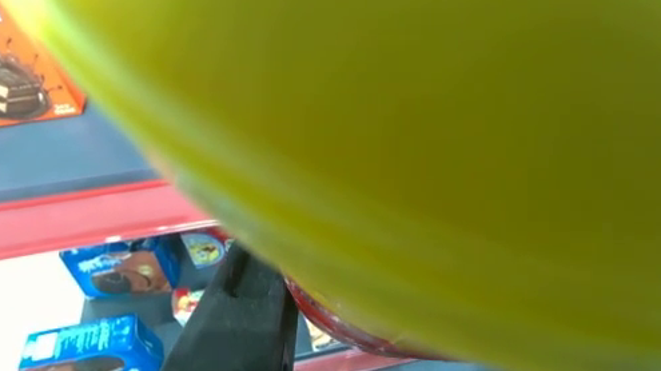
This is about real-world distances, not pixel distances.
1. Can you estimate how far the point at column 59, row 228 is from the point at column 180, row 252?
38.4 cm
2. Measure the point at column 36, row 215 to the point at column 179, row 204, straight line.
9.3 cm
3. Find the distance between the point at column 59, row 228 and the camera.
31.0 cm
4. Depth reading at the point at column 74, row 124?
34.2 cm
